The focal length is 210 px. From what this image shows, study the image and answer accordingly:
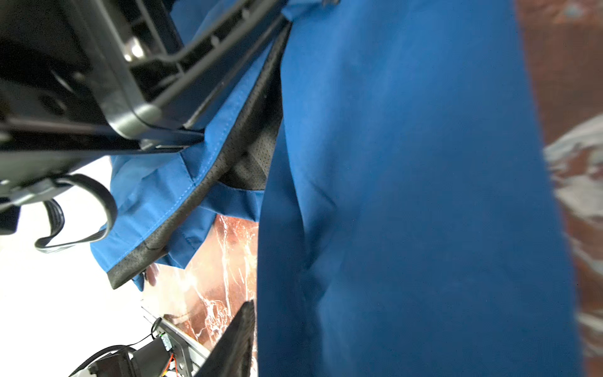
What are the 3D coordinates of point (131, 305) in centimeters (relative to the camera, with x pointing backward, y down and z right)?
(-66.6, 33.9, -51.2)

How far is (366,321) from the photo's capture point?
0.338 feet

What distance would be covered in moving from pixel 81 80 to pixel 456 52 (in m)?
0.122

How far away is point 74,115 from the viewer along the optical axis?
62mm

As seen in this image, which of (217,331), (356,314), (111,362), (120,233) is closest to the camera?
(356,314)

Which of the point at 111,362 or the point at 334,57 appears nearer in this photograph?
the point at 334,57

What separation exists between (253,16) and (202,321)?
371 mm

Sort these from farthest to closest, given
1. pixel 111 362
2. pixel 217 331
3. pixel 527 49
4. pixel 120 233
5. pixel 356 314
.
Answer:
pixel 111 362 → pixel 217 331 → pixel 120 233 → pixel 356 314 → pixel 527 49

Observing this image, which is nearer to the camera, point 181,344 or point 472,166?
point 472,166

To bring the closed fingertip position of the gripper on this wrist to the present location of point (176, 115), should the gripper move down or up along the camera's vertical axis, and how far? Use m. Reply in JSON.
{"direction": "up", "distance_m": 0.076}

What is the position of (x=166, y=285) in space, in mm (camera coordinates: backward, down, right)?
(-427, 180, -256)

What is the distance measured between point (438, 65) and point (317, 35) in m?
0.045

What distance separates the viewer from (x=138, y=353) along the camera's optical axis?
41.2cm

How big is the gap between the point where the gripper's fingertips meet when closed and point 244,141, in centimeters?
8.6

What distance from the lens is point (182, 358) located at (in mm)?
406

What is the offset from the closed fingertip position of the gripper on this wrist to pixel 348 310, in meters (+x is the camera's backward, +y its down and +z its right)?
(-0.015, 0.007, 0.029)

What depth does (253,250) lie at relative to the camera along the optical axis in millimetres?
200

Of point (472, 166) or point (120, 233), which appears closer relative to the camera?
point (472, 166)

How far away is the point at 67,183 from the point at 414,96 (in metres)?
0.147

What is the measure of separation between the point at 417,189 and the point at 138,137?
0.109 metres

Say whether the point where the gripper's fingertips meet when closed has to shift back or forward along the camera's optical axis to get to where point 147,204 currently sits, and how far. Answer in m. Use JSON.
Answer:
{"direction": "forward", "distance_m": 0.046}

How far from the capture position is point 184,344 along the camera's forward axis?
0.402 metres

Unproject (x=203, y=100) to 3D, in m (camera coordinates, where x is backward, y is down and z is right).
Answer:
(-0.086, -0.034, -0.037)

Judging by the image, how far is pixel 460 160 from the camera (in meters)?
0.079

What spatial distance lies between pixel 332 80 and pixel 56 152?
95mm

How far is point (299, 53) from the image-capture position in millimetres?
89

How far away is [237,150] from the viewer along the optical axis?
0.123 m
